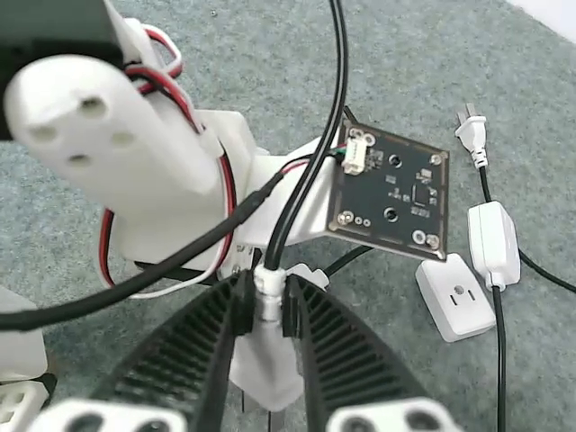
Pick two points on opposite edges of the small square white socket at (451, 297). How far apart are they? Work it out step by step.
Real size: about 3.4 cm
Endpoints: (429, 309), (478, 284)
Size in the image = sqrt((478 - 429)^2 + (309 - 284)^2) = 55 px
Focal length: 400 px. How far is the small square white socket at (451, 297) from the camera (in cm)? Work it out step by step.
Depth = focal length * real size / size in the image = 400 * 3.4 / 55 = 24.7 cm
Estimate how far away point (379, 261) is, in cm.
27.4
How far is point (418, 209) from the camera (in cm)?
14.0
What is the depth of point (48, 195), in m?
0.278
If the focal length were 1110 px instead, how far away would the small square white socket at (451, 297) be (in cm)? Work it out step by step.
Depth = focal length * real size / size in the image = 1110 * 3.4 / 55 = 68.6 cm
